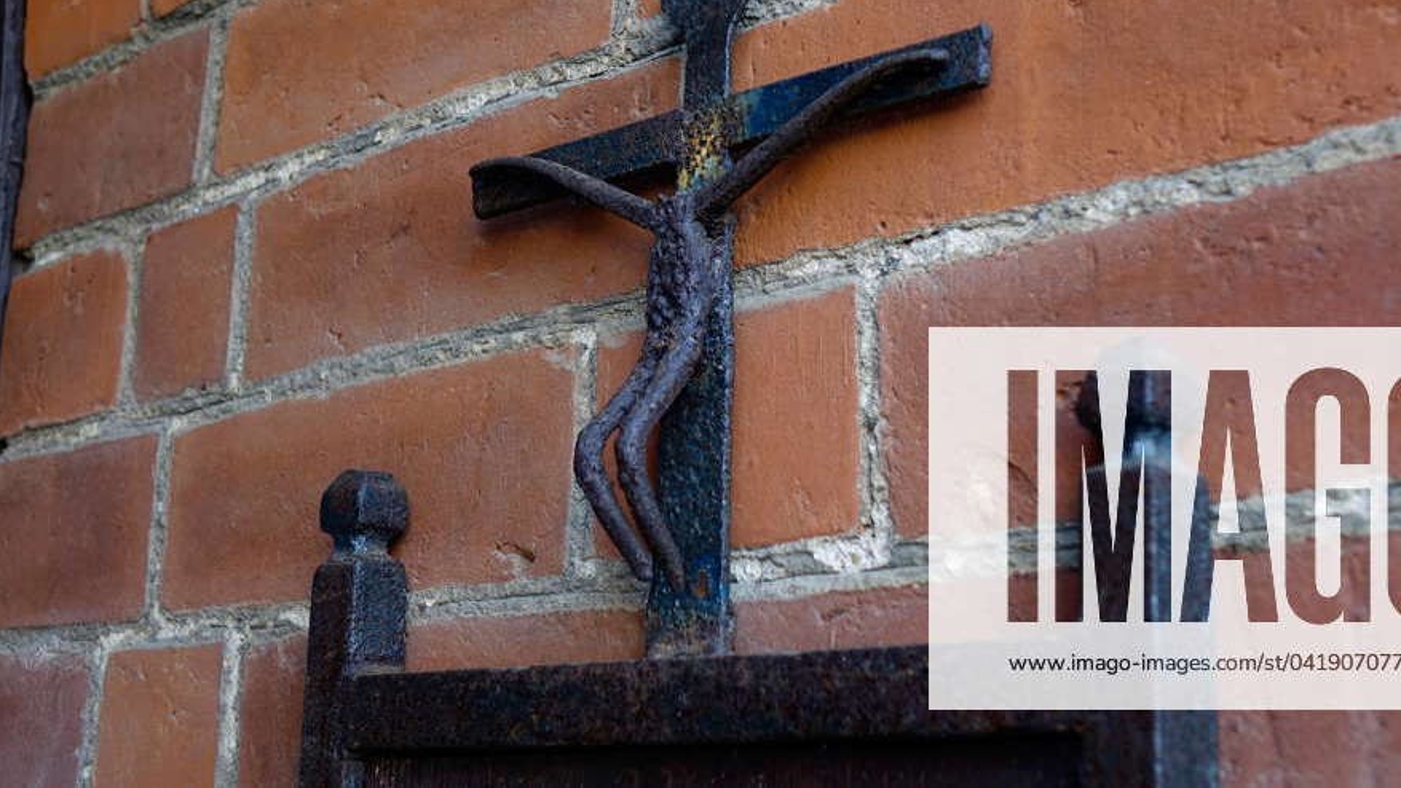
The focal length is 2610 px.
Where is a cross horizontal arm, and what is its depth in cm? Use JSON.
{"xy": [753, 120], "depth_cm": 89.6}
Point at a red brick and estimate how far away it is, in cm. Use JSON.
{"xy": [1132, 45], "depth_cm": 82.7}
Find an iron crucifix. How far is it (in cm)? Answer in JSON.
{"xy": [701, 260], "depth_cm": 89.5}
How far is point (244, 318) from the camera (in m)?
1.067
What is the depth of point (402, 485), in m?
0.979
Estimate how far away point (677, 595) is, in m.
0.866
